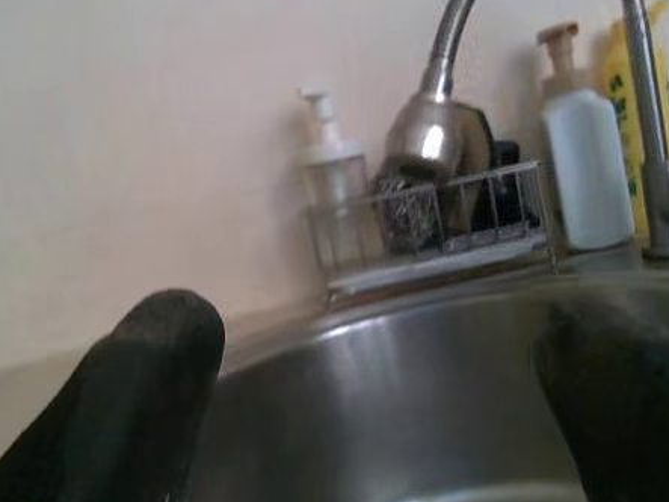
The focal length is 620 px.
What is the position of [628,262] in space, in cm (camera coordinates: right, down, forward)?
(22.4, 0.9, 46.6)

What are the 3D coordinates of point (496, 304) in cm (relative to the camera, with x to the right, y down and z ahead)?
(12.5, 4.2, 47.6)

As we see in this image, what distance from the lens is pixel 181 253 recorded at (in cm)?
59.0

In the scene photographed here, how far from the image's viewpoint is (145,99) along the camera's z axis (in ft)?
1.877

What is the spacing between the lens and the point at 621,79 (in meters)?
0.505

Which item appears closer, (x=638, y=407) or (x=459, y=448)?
(x=638, y=407)

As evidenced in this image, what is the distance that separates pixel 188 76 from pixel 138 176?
10.4 centimetres

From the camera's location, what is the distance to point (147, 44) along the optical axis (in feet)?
1.859

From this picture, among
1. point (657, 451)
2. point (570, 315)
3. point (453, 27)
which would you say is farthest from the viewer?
point (453, 27)

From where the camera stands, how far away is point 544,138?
522 mm

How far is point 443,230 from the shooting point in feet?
1.684

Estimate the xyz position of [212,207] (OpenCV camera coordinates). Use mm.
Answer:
(-116, -40, 583)

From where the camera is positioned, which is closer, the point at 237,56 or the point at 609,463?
the point at 609,463

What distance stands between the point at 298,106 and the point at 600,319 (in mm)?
506

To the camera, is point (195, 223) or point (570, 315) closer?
point (570, 315)

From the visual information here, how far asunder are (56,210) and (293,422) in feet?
1.045

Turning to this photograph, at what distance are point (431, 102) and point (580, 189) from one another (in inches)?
9.43

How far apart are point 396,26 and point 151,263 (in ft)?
1.042

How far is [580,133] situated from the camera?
50.3 centimetres

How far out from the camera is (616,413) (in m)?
0.077

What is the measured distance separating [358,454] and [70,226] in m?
0.347

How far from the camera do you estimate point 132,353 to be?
7.6 cm

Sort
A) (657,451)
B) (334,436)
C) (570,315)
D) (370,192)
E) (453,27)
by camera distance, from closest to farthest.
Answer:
(657,451) → (570,315) → (453,27) → (334,436) → (370,192)
